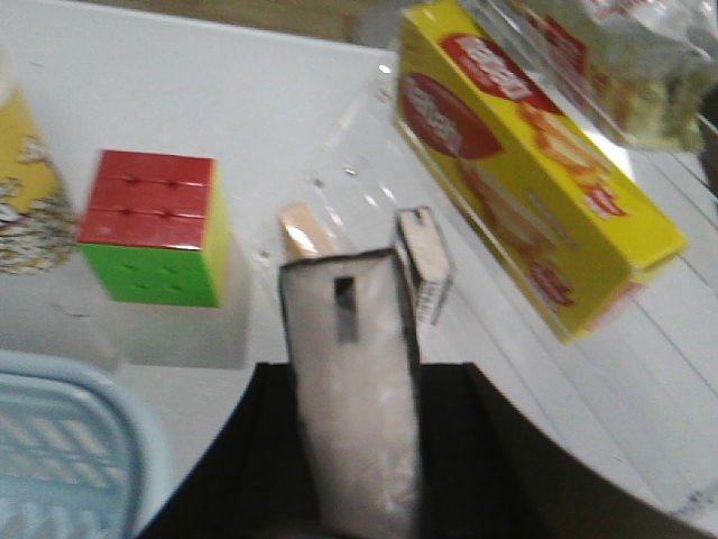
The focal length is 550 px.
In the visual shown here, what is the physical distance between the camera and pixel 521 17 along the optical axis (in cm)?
30.3

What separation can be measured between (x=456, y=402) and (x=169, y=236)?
13.31 inches

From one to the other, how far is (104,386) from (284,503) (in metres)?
0.192

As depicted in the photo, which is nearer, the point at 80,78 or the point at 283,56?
the point at 80,78

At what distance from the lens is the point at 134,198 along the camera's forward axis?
16.42 inches

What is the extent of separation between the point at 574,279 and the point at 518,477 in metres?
0.236

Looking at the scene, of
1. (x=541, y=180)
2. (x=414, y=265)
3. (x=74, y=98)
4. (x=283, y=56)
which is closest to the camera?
(x=541, y=180)

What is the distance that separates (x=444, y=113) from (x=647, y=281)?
15.0cm

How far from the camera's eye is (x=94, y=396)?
0.247m

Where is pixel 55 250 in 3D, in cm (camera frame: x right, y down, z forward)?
(-25.0, -0.5, 46.5)

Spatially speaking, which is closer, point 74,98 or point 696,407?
point 696,407

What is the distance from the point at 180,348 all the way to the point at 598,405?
1.163ft

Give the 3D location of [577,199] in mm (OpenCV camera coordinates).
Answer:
(110, -28, 276)

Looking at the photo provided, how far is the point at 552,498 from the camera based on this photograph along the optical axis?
2.98 inches

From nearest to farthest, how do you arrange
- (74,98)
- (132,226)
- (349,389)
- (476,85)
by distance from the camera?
(349,389) → (476,85) → (132,226) → (74,98)

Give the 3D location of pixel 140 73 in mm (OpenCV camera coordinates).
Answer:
(-237, -201, 614)

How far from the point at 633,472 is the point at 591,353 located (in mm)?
101

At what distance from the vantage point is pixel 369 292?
0.321 feet

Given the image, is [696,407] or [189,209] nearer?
[189,209]

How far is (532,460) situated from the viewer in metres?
0.084

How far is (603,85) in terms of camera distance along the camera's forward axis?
276mm

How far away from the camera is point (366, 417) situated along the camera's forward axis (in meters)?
0.092

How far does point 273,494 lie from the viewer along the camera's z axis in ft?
0.284
